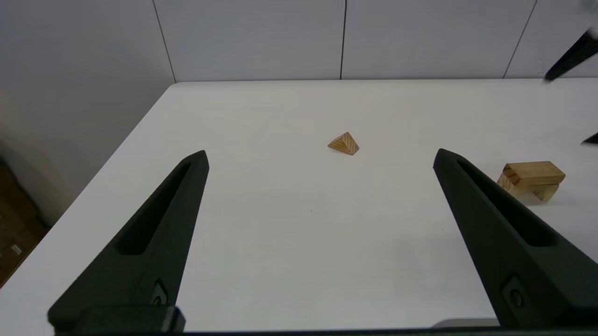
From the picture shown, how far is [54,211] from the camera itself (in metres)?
1.049

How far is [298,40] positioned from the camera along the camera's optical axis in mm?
660

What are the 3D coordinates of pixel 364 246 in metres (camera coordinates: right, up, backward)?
(0.070, -0.086, -0.345)

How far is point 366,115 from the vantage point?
0.583 metres

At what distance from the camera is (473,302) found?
0.293m

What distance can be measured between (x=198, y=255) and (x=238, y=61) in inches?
19.59

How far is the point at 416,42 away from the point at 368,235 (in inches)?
19.89

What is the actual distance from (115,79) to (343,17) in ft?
1.814

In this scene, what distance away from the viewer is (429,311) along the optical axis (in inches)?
11.30

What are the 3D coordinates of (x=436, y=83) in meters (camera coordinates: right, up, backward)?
(0.307, 0.203, -0.693)

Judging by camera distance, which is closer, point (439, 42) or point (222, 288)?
point (222, 288)

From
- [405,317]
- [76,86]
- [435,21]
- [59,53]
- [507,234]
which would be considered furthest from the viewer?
[76,86]

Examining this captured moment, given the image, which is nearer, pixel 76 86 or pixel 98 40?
pixel 98 40

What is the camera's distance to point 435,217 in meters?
0.380

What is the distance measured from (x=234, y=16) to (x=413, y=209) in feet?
1.734

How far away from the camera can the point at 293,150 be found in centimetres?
49.2

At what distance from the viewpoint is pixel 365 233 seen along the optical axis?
360mm

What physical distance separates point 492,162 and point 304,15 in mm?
457

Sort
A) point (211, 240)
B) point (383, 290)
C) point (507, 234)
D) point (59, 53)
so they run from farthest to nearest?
1. point (59, 53)
2. point (211, 240)
3. point (383, 290)
4. point (507, 234)

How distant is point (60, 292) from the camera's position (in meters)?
0.302

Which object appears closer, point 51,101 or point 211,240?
point 211,240

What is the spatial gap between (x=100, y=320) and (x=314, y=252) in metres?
0.295

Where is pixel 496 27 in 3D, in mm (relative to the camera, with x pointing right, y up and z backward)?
(417, 311, -644)
